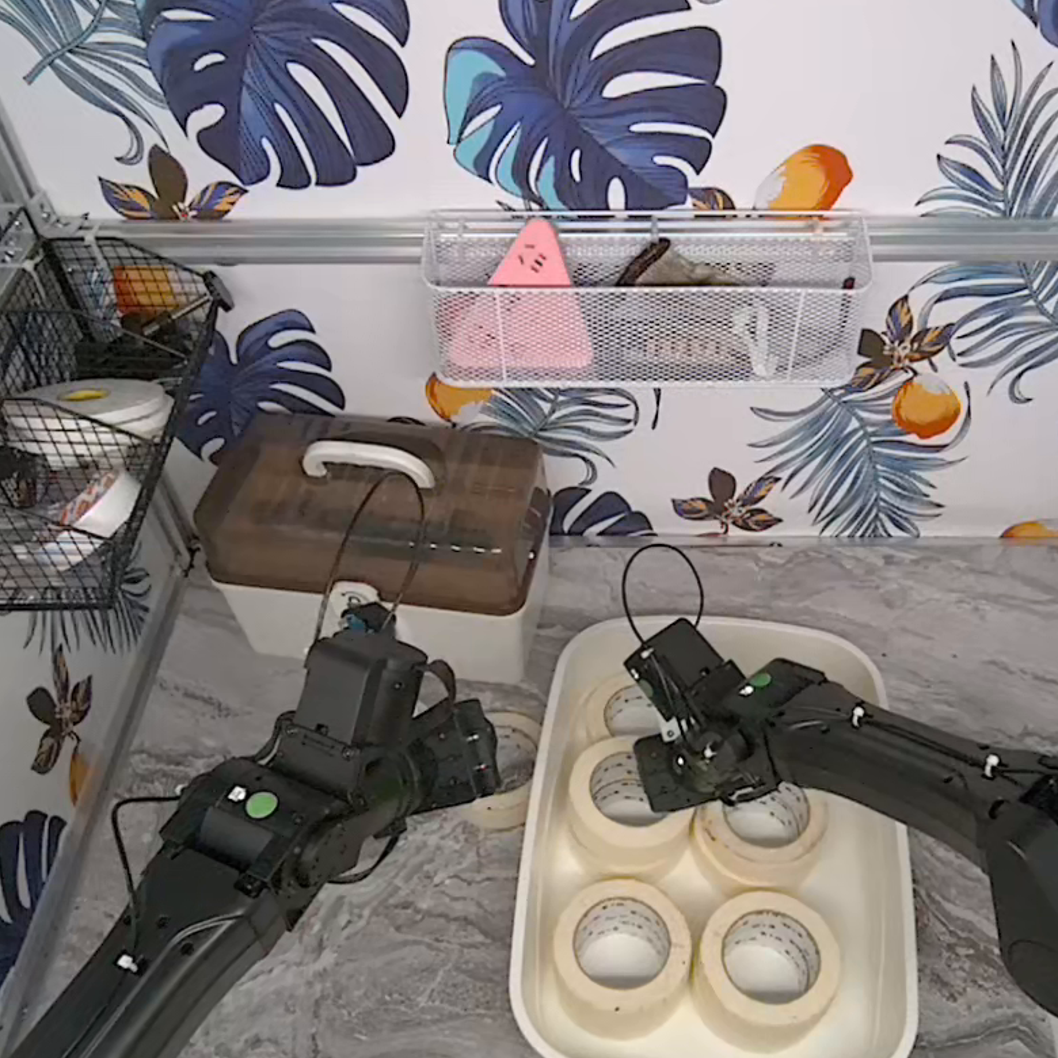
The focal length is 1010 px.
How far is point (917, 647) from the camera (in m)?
1.139
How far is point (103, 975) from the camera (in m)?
0.457
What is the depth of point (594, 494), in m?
1.219
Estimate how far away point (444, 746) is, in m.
0.681
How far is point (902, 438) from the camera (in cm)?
114.9
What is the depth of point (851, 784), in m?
0.633
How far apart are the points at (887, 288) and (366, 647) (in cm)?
68.7
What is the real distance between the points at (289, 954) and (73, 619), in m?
0.428
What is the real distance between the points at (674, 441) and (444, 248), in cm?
34.2
